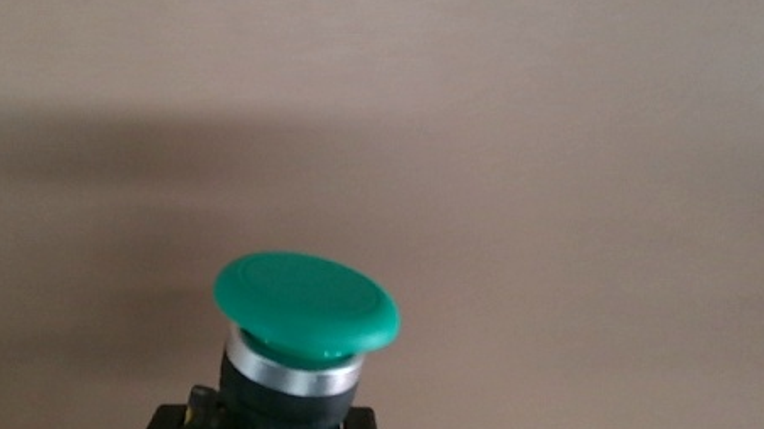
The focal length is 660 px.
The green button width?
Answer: Somewhere near 3.9 cm.
